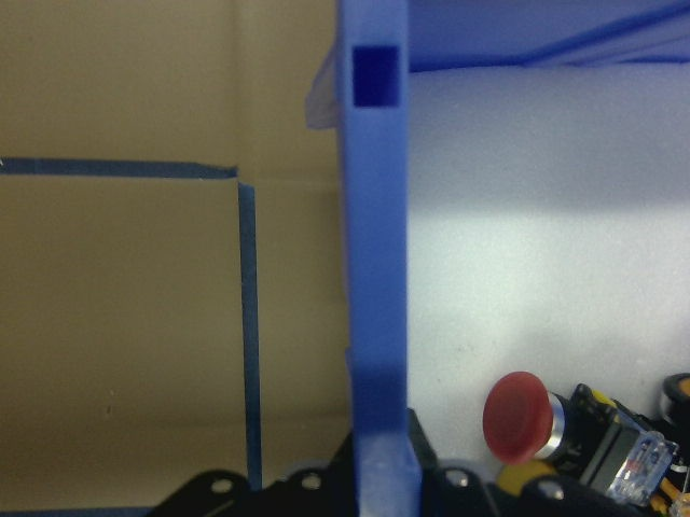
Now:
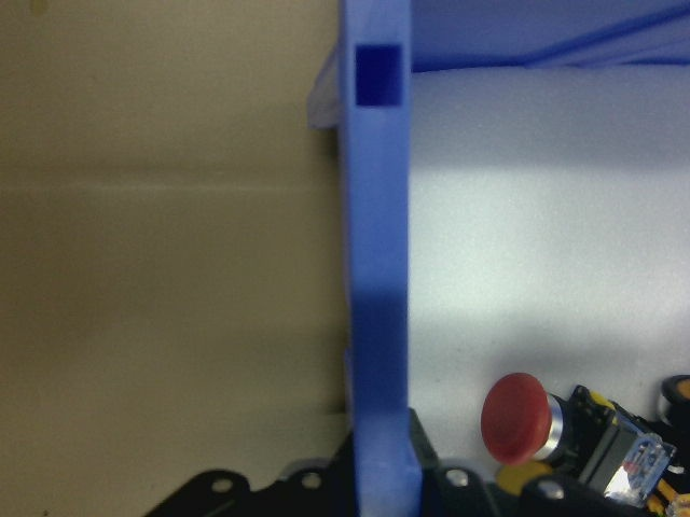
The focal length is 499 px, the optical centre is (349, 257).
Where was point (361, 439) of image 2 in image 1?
moved
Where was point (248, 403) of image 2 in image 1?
out of view
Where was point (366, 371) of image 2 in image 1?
moved
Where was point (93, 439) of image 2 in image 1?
out of view
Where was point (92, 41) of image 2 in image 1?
out of view
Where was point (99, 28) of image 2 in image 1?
out of view
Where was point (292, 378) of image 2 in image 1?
out of view
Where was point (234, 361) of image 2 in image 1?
out of view
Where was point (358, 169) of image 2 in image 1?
moved
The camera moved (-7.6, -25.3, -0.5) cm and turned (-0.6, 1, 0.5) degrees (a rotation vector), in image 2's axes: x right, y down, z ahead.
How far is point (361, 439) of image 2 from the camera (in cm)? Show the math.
In image 1: it moved, so can't triangulate
Depth ≈ 11.0 cm
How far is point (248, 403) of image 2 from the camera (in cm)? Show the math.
In image 1: out of view, so can't triangulate
Depth ≈ 27.5 cm
